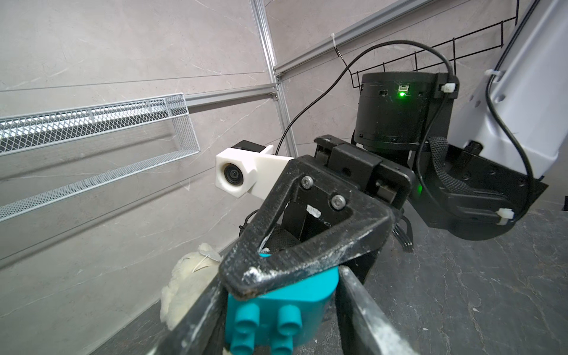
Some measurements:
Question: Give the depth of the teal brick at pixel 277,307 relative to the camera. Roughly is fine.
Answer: Estimated at 73 millimeters.

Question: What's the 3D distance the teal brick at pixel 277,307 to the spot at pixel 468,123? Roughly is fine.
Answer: Somewhere around 195 millimeters.

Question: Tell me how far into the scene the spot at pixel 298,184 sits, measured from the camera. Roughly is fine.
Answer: About 117 millimeters.

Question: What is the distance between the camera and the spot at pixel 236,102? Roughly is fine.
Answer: Around 707 millimeters.

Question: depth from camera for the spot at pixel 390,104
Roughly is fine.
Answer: Around 154 millimeters.

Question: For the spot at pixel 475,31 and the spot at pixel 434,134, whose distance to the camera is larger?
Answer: The spot at pixel 475,31 sits farther back.

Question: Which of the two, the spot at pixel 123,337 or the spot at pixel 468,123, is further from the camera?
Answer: The spot at pixel 123,337 is deeper.

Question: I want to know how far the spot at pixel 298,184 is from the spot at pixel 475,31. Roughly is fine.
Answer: About 599 millimeters.

